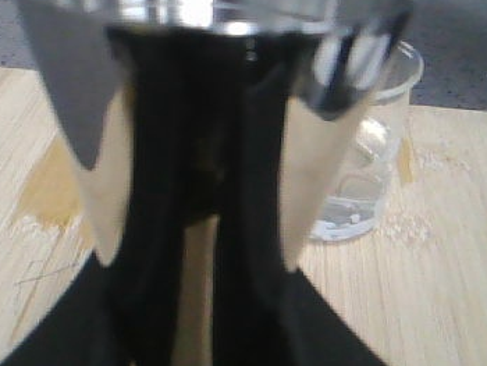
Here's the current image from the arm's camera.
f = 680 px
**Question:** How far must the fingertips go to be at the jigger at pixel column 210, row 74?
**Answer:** 0.067 m.

